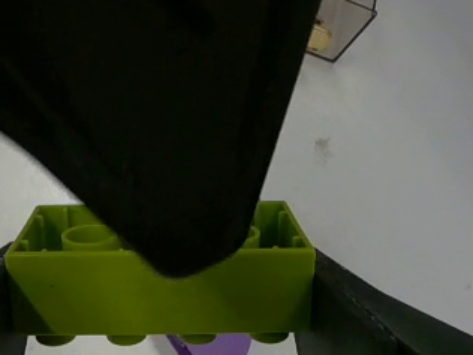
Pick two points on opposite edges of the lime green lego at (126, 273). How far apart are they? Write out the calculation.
Real size ≈ 6.4 cm
Endpoints: (9, 275), (313, 272)
Size in the image = √((313 - 9)² + (275 - 272)²) = 304 px
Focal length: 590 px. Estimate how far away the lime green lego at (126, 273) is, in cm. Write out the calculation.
Depth = focal length · real size / size in the image = 590 · 6.4 / 304 = 12.4 cm
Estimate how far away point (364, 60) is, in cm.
46.8
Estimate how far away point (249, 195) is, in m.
0.071
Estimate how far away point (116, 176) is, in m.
0.067
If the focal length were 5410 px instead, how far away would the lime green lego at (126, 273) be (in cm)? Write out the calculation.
Depth = focal length · real size / size in the image = 5410 · 6.4 / 304 = 113.9 cm
